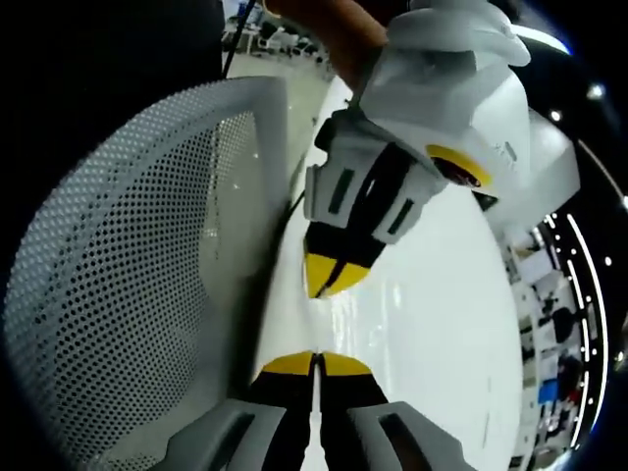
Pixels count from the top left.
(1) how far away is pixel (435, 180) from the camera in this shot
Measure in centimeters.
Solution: 11.2 cm.
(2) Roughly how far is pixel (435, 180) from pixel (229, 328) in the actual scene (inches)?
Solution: 8.2 in.
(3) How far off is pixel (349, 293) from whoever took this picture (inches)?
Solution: 10.0 in.
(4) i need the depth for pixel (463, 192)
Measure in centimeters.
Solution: 100.4 cm.
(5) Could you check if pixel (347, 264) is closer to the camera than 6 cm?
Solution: No.
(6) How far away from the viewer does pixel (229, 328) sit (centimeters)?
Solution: 17.4 cm.
